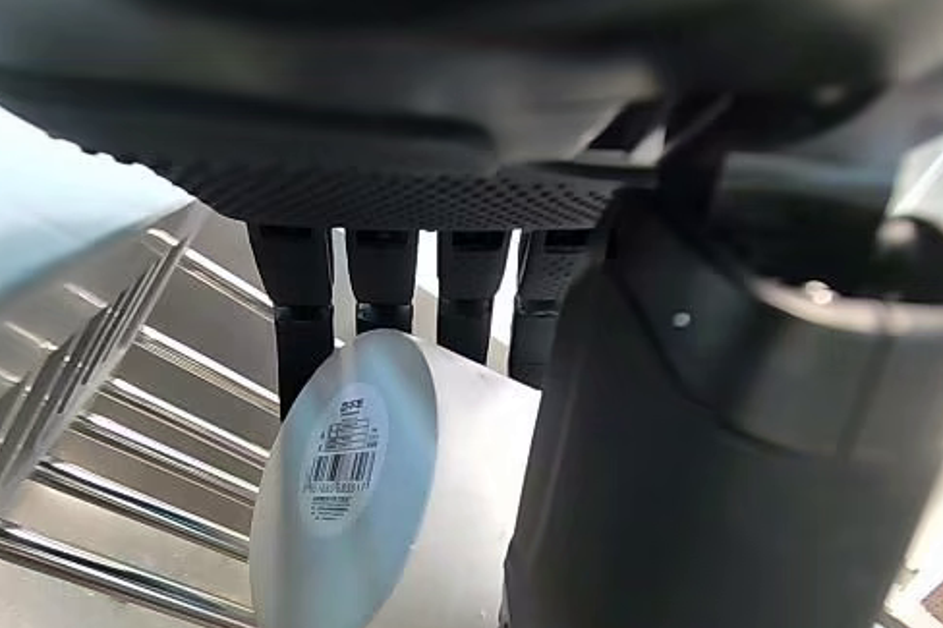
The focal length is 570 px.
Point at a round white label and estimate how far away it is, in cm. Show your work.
Location: (341, 468)
Edge pixels: (313, 527), (375, 392)
Span in the image = sqrt((375 - 313)^2 + (527 - 392)^2) = 149 px
True span: about 2.8 cm
Depth = focal length * true span / span in the image = 570 * 2.8 / 149 = 10.7 cm
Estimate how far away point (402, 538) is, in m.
0.09
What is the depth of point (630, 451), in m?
0.05
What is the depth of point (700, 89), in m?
0.05
